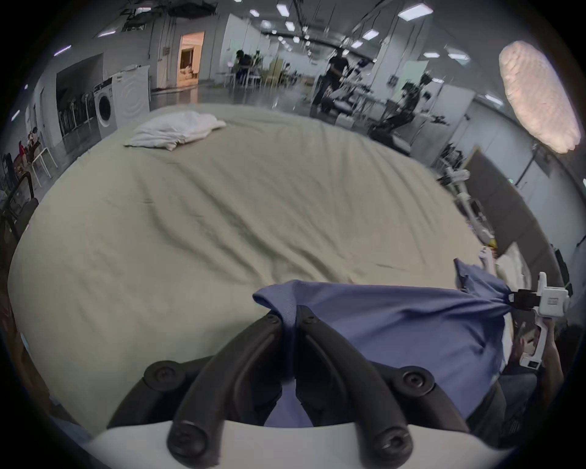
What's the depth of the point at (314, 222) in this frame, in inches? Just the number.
10.6

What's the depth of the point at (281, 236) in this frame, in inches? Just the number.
9.4

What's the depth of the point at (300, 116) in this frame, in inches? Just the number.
27.0

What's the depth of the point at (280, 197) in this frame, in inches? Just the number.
11.3

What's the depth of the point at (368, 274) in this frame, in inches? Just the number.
9.2

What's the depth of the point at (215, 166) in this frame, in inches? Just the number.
11.9

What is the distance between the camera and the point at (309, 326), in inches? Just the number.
3.1

